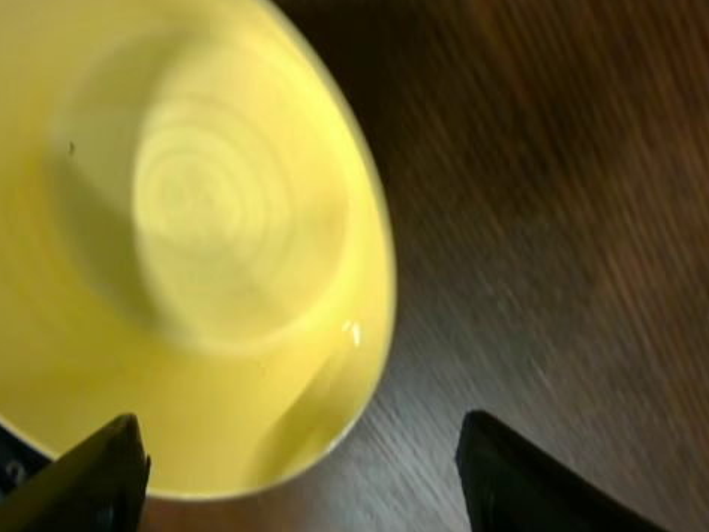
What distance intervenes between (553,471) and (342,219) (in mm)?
75

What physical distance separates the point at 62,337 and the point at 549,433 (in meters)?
0.141

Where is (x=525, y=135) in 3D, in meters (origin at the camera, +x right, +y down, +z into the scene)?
(0.038, -0.029, 0.113)

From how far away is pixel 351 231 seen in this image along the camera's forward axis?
0.126m

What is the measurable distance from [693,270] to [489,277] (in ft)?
0.145

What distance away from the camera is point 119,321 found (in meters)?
0.142

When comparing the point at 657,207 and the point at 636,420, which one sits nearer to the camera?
the point at 657,207

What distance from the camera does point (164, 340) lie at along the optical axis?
14.5 cm

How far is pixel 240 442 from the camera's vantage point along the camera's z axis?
0.395 ft

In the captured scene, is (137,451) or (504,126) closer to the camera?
(137,451)

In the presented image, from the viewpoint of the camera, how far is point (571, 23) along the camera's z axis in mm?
104

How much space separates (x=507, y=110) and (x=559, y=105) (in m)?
0.011

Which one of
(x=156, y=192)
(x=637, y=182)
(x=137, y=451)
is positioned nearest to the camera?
(x=137, y=451)

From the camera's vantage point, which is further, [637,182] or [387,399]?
[387,399]

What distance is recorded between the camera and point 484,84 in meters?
0.111

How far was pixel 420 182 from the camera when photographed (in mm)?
121

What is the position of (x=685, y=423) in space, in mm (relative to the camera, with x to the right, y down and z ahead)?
(84, 40, 132)

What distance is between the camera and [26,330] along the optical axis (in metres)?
0.126

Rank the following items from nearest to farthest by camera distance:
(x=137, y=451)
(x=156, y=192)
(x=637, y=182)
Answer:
(x=137, y=451) → (x=637, y=182) → (x=156, y=192)

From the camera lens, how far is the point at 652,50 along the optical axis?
0.103m

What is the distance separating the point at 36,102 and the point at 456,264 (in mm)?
117

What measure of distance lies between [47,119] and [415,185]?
10.1 centimetres

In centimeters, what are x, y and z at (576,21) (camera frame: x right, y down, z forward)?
(4.5, -5.0, 10.3)
